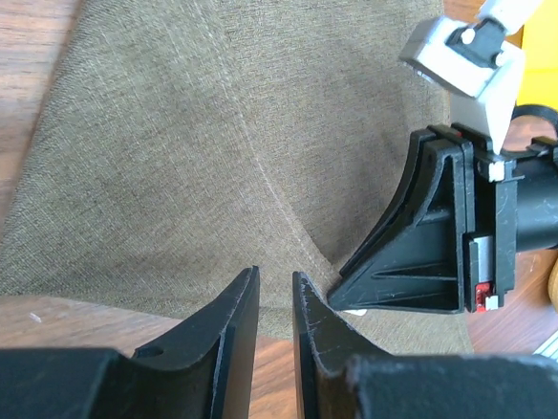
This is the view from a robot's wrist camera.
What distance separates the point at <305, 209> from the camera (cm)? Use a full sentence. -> Relative to the camera, the point at <305, 209> sits at a depth of 24.6 centimeters.
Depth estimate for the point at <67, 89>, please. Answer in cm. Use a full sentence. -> Seen from the camera, the point at <67, 89> lies at a depth of 16.0 centimeters.
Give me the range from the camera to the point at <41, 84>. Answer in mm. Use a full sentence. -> The range from the camera to the point at <41, 84> is 156 millimeters.
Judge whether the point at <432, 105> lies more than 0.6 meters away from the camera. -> nope
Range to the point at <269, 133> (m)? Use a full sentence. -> Looking through the camera, the point at <269, 133> is about 0.221 meters away.
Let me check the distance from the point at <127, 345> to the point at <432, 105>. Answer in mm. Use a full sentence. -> The vector from the point at <127, 345> to the point at <432, 105> has a length of 283 millimeters.
